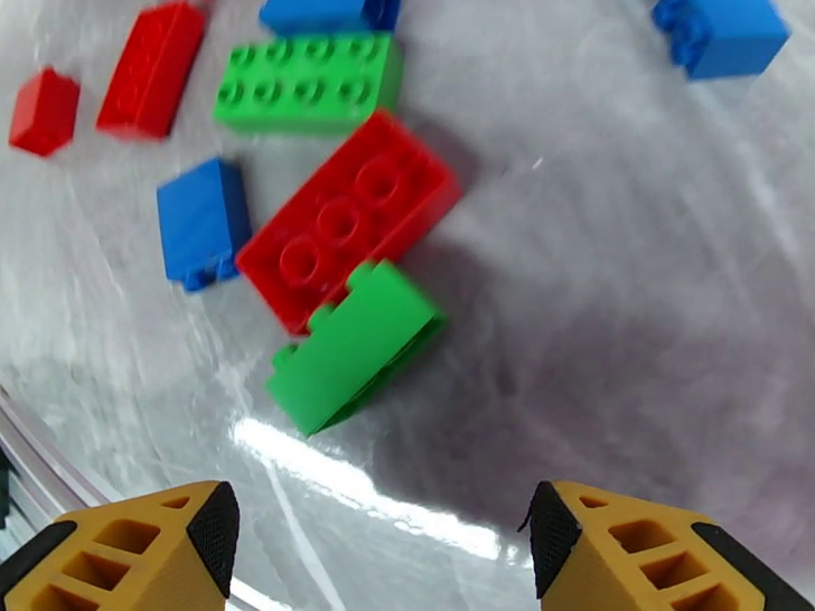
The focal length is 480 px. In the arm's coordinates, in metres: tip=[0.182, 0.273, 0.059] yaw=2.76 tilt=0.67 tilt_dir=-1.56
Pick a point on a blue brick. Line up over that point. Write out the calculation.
Blue brick: at (204, 215)
Spot straight below the gripper: (436, 452)
Error right in the picture ≈ -0.077 m
Error up in the picture ≈ 0.078 m
Picture right, in the arm's axes = (cos(yaw), sin(yaw)) = (cos(2.76), sin(2.76)) = (-0.928, 0.372)
Picture up, in the arm's axes = (-sin(yaw), cos(yaw)) = (-0.372, -0.928)
Move = error right × picture right + error up × picture up = -0.077 × (-0.928, 0.372) + 0.078 × (-0.372, -0.928) = (0.042, -0.101) m
Goal = tip + move = (0.182, 0.273) + (0.042, -0.101) = (0.224, 0.172) m
Length of the move = √(0.042² + (-0.101)²) = 0.109 m
Lined up already (within 0.02 m)? 0.109 ≥ 0.02, so no
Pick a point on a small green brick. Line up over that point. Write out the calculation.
Small green brick: at (297, 85)
Spot straight below the gripper: (436, 452)
Error right in the picture ≈ -0.038 m
Error up in the picture ≈ 0.116 m
Picture right, in the arm's axes = (cos(yaw), sin(yaw)) = (cos(2.76), sin(2.76)) = (-0.928, 0.372)
Picture up, in the arm's axes = (-sin(yaw), cos(yaw)) = (-0.372, -0.928)
Move = error right × picture right + error up × picture up = -0.038 × (-0.928, 0.372) + 0.116 × (-0.372, -0.928) = (-0.008, -0.122) m
Goal = tip + move = (0.182, 0.273) + (-0.008, -0.122) = (0.174, 0.151) m
Length of the move = √((-0.008)² + (-0.122)²) = 0.122 m
Lined up already (within 0.02 m)? 0.122 ≥ 0.02, so no
